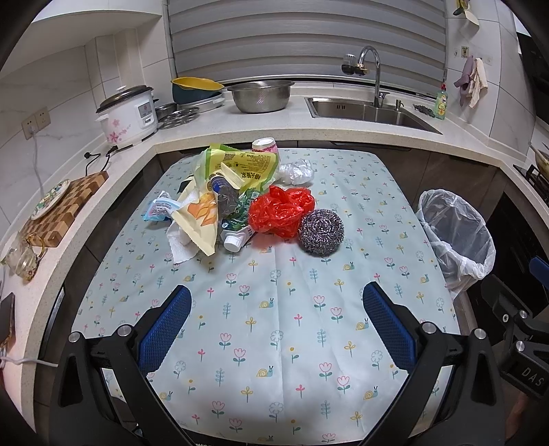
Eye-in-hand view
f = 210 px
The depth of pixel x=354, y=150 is 0.616 metres.
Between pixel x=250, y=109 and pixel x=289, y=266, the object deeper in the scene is pixel x=250, y=109.
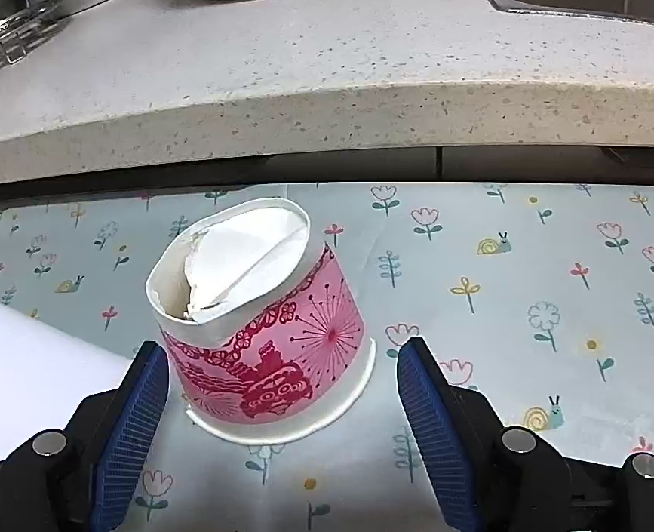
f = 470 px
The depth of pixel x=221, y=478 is 0.174 metres.
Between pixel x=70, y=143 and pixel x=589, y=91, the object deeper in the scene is pixel x=70, y=143.
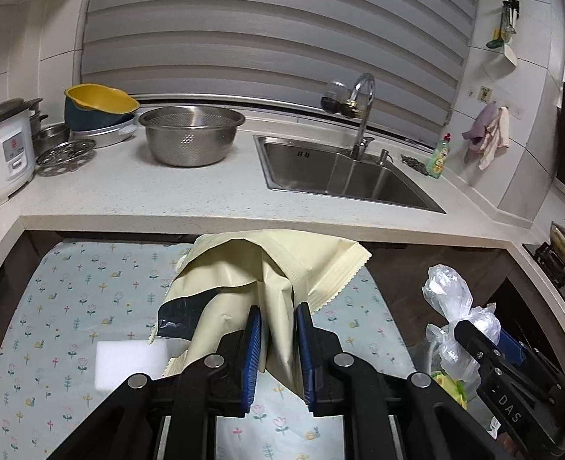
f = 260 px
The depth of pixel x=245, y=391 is 0.066 metres.
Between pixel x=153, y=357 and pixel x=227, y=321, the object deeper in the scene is pixel x=153, y=357.
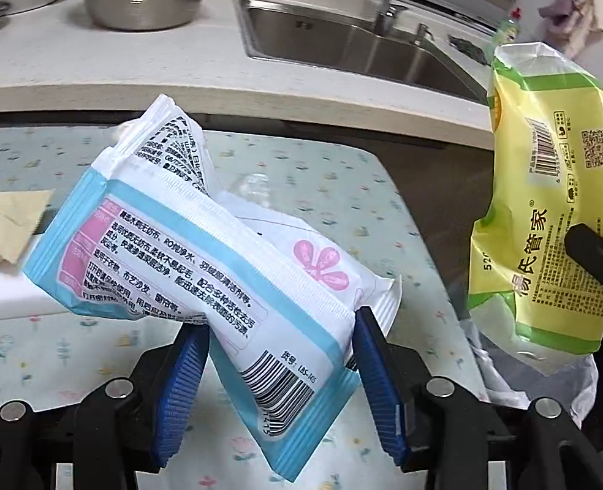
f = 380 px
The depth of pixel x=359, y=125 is 0.533 metres.
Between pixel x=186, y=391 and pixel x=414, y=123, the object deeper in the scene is pixel x=414, y=123.
